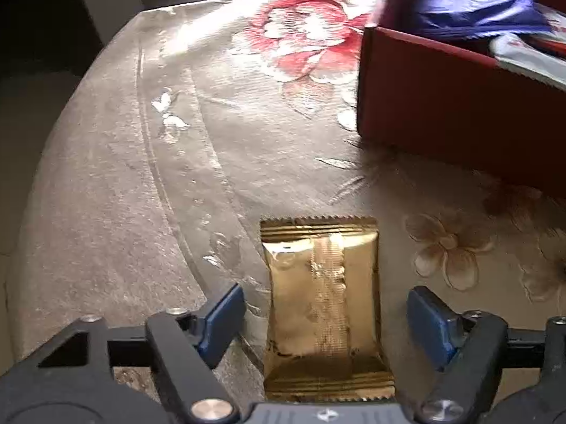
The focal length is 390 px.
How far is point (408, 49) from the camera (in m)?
0.13
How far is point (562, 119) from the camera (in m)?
0.13
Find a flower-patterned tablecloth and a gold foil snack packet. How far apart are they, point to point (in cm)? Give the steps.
Flower-patterned tablecloth: at (197, 131), depth ≈ 19.3 cm
Gold foil snack packet: at (326, 308), depth ≈ 14.6 cm
Difference in the image plane ≈ 10.2 cm
Depth difference = 19.3 - 14.6 = 4.7 cm
Total distance = √(difference in the image plane² + depth difference²) = √(10.2² + 4.7²) = 11.2 cm
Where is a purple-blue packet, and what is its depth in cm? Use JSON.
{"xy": [474, 1], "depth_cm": 16.9}
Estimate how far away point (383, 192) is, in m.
0.18
